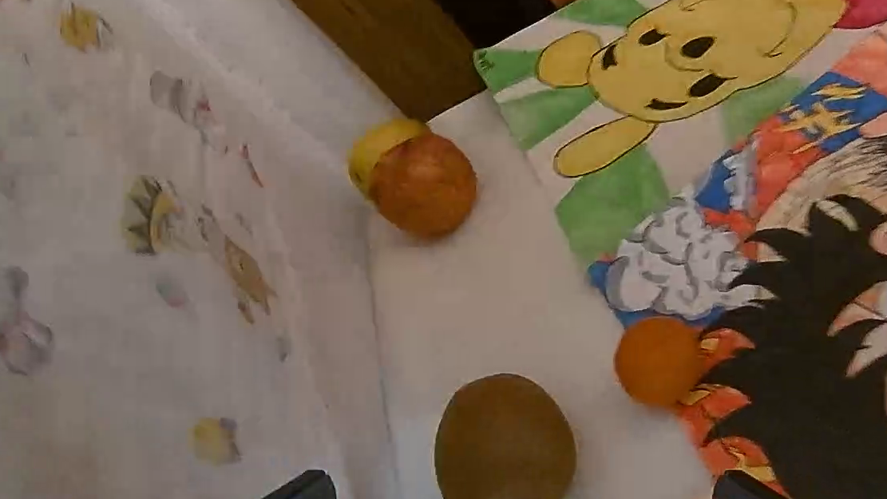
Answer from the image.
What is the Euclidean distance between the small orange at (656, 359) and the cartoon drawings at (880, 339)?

8.1 cm

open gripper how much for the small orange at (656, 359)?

3.2 cm

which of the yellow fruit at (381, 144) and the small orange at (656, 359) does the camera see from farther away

the yellow fruit

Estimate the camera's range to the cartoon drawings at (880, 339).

17.6 cm

